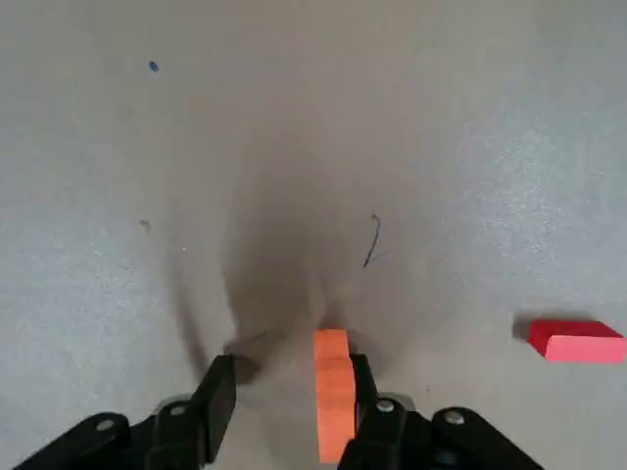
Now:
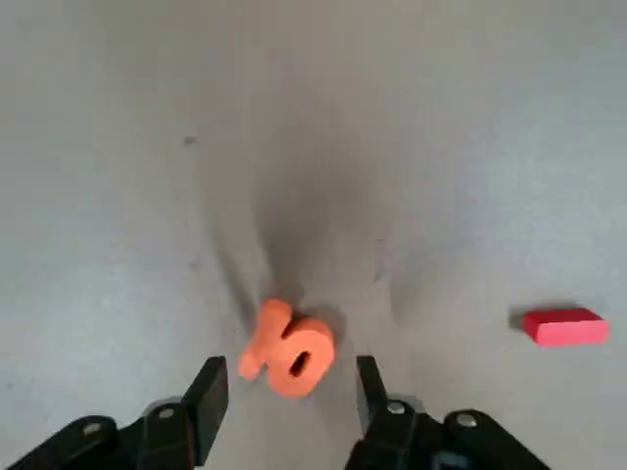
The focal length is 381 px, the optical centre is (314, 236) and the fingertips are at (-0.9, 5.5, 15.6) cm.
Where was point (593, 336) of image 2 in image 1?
[608, 353]
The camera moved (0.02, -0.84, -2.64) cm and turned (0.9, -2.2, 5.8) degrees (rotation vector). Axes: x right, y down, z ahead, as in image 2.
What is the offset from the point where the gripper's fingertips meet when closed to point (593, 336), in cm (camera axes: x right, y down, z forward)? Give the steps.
Same point in image 1: (608, 353)
Lens distortion: small
With the camera's turn undone = (608, 353) rotated by (-0.9, 2.2, -5.8) degrees = (645, 331)
Parallax in x = 645 - 593 = 52 px
Pixels from centre = 645 - 314 = 331 px
Depth = (focal length * move right - pixels from centre * move ahead) / parallax = (381 * 0.02 - 331 * (-2.64)) / 52 = (7.62 - (-873.84)) / 52 = 881.46 / 52 = 17.0 cm
Right of the camera ~ 12.6 cm
Down from the camera ~ 4.5 cm
From the fingertips = (right, down, depth) - fingertips = (12.6, 4.5, 17.0) - (-0.9, 5.5, 15.6) = (13.5, -1.0, 1.4) cm
Would the fingertips close on that exact spot? no
